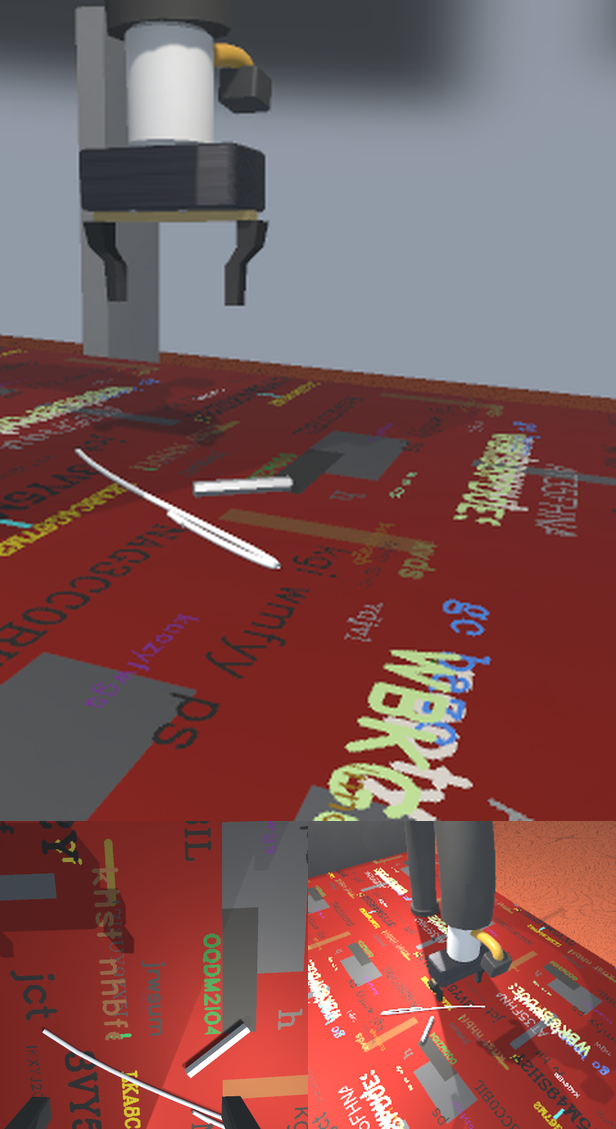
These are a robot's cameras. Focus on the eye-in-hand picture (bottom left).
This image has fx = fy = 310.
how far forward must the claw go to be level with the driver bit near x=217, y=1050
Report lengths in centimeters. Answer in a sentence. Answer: The along-axis distance from the fingertips to the driver bit near x=217, y=1050 works out to 10.5 cm.
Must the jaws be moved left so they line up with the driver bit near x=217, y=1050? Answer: no
